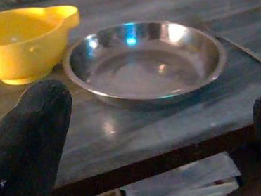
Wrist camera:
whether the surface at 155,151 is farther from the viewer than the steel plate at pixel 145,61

no

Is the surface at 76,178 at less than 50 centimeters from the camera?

yes

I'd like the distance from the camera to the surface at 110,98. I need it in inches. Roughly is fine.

9 inches

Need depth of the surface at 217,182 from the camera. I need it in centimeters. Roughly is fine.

73 centimeters

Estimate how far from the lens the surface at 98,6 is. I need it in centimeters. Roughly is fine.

49 centimeters

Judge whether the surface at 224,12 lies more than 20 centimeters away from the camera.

yes

